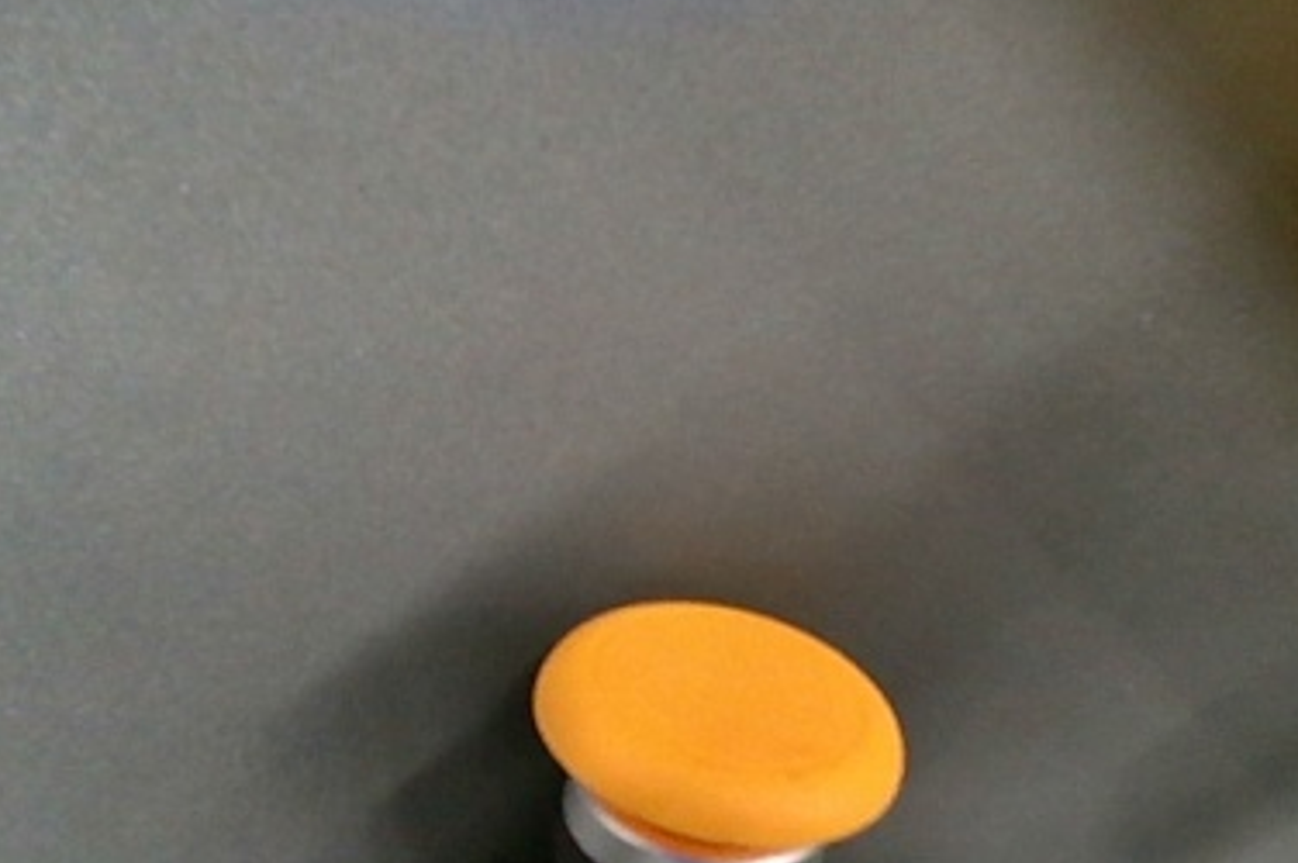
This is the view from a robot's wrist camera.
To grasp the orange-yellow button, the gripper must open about 37 millimeters.
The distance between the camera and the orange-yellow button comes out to 135 millimeters.
